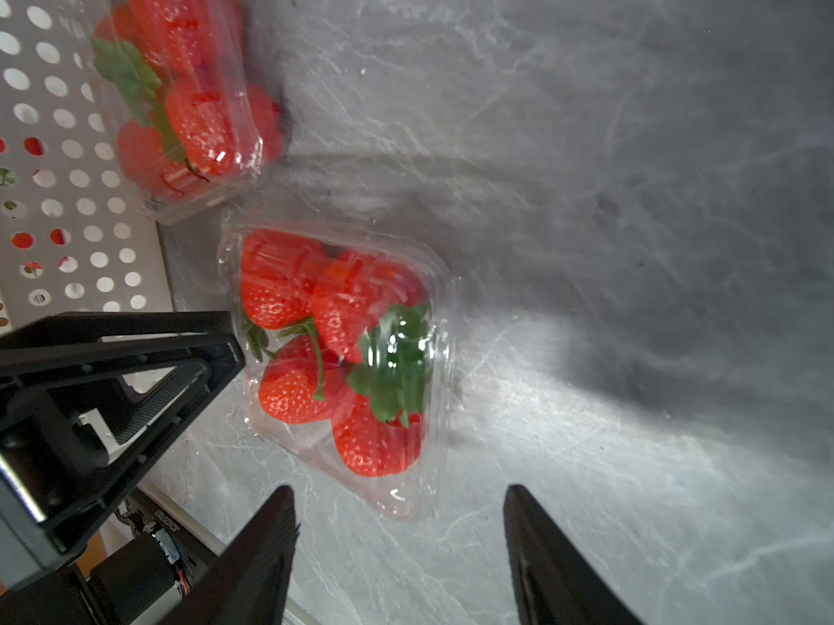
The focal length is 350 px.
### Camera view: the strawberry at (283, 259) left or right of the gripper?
Should be left.

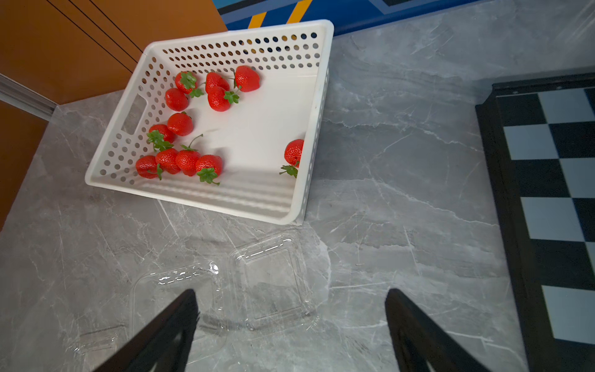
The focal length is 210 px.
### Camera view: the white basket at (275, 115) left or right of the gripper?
Should be left.

